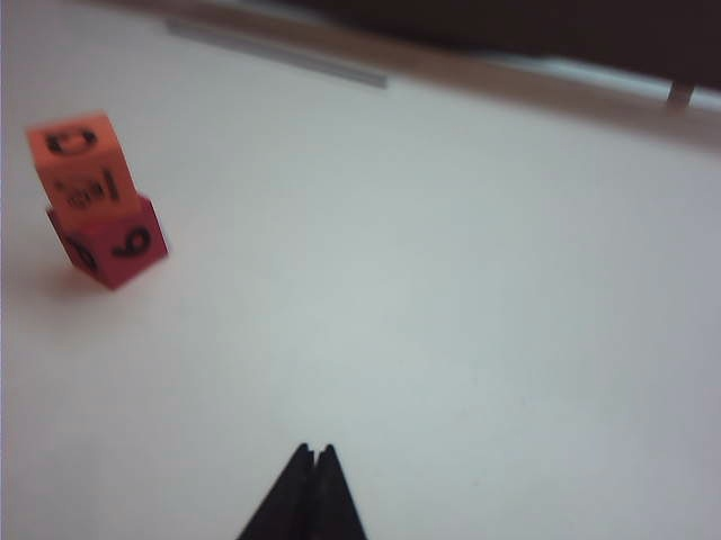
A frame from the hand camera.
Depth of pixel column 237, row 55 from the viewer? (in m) 0.687 m
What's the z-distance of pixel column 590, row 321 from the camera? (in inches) 14.4 in
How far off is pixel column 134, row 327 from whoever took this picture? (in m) 0.346 m
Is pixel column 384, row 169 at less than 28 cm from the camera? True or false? false
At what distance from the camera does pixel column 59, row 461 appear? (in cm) 27.7 cm
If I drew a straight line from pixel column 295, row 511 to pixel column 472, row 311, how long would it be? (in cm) 30.1 cm
